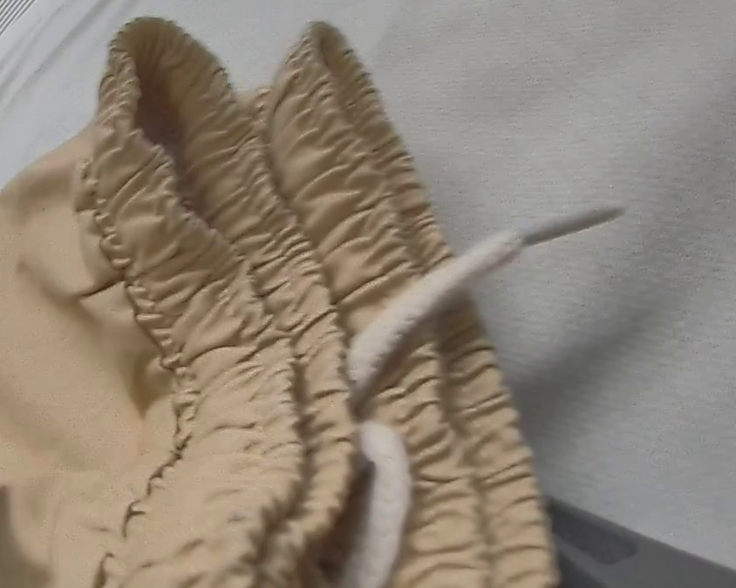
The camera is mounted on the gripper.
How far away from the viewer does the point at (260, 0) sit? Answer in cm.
around 18.5 cm
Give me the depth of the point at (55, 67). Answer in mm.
around 299 mm
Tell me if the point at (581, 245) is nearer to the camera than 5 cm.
no
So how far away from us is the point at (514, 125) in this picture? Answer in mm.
around 109 mm
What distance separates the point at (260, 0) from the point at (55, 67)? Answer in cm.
around 25.6 cm
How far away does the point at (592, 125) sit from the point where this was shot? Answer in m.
around 0.100 m
